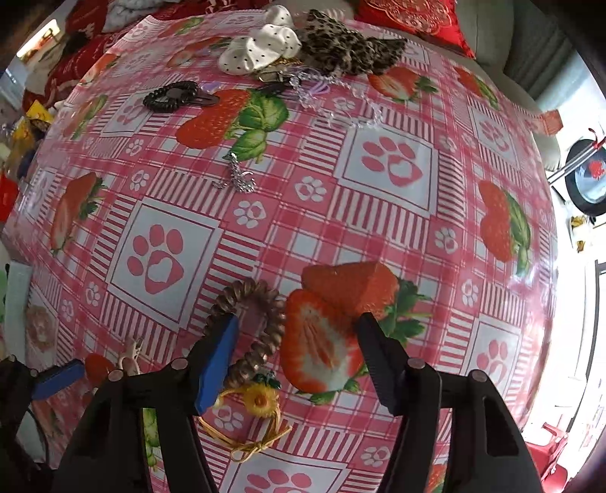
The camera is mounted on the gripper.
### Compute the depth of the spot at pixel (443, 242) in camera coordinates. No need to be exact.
About 134mm from the camera.

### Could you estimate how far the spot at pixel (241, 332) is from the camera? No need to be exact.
The depth is 122mm.

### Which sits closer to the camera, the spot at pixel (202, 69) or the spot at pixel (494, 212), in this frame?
the spot at pixel (494, 212)

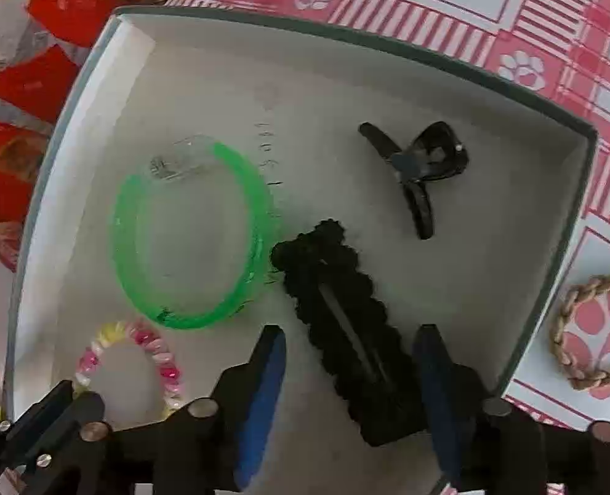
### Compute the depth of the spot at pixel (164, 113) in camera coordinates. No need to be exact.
About 164mm from the camera.

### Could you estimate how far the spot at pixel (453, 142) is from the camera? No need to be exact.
The depth is 101mm.

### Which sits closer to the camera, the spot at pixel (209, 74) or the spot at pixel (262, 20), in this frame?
the spot at pixel (262, 20)

